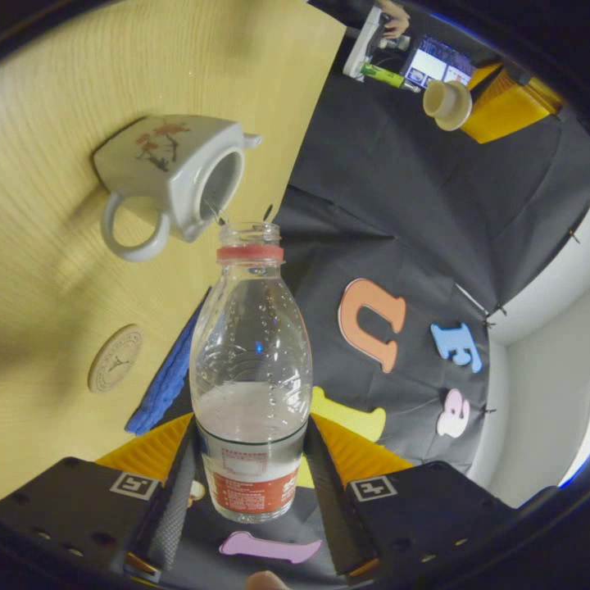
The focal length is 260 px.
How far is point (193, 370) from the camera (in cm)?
11.2
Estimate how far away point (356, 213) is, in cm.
108.2
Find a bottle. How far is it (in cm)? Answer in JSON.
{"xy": [249, 355], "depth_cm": 10.3}
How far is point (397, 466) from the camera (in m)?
0.073
